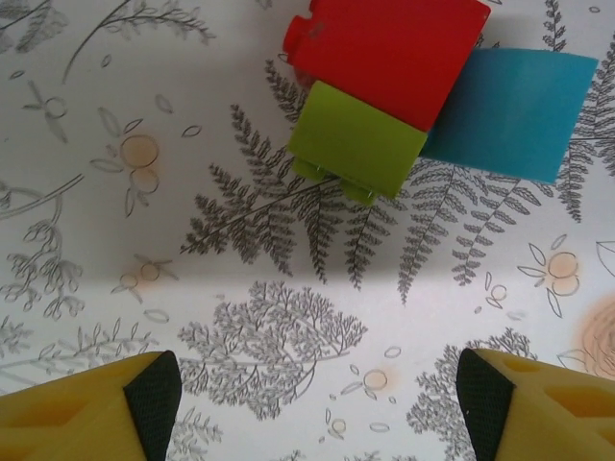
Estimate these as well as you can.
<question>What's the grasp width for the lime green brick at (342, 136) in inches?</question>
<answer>Around 0.7 inches.</answer>
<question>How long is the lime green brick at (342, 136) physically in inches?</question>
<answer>Around 1.2 inches.</answer>
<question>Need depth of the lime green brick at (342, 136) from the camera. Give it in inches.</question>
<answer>Around 3.7 inches.</answer>
